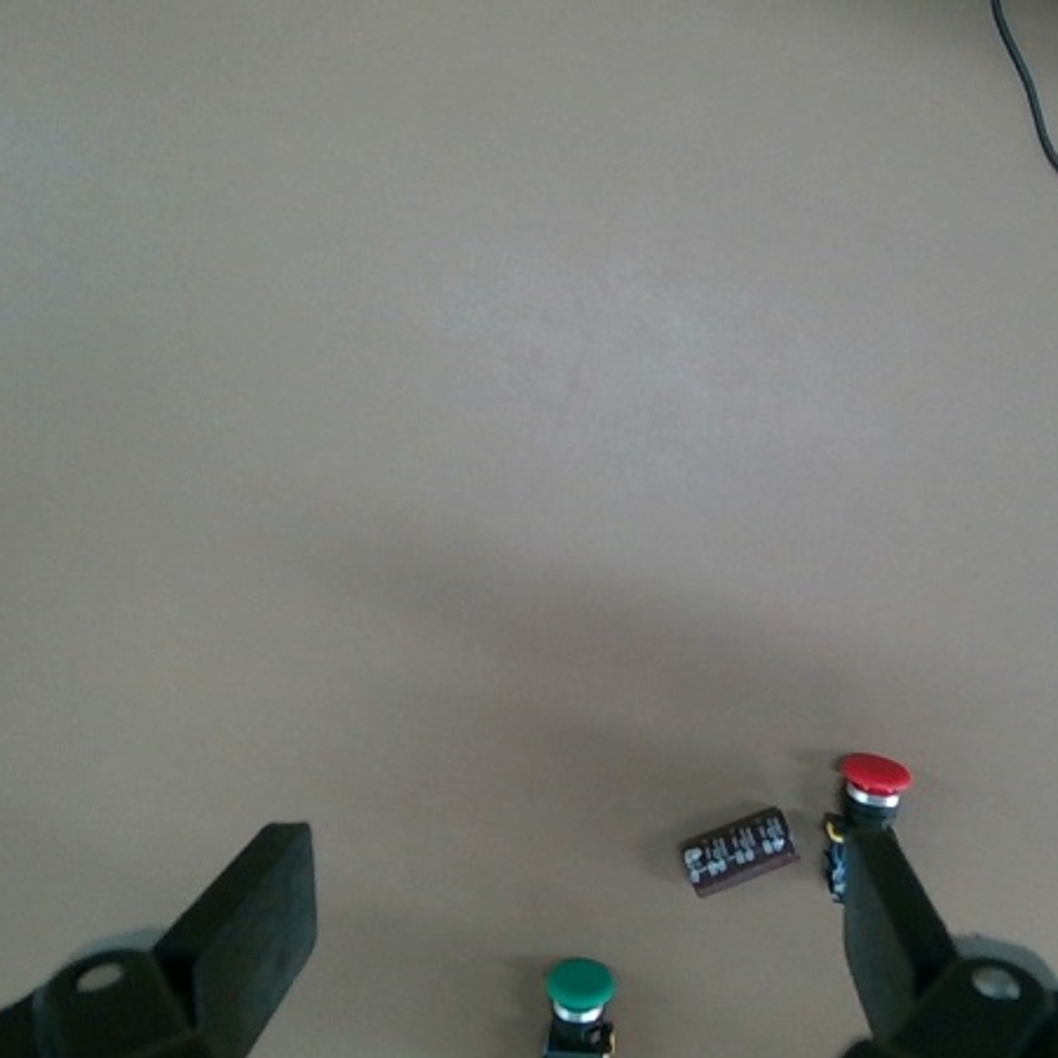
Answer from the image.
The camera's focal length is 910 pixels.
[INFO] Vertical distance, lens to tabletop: 517 mm
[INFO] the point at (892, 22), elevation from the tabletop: 0 mm
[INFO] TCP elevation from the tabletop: 357 mm
